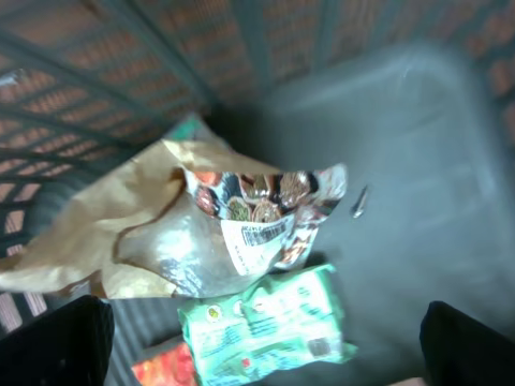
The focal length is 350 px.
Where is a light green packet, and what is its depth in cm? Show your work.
Location: (264, 330)
Edges: (189, 344), (341, 311)
Size in the image = sqrt((341 - 189)**2 + (344 - 311)**2) = 156 px
Physical size ~ 11.2 cm
Depth = focal length * physical size / size in the image = 350 * 11.2 / 156 = 25.1 cm
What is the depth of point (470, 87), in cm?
24.6
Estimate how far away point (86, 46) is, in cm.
12.5
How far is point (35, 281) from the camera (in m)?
0.170
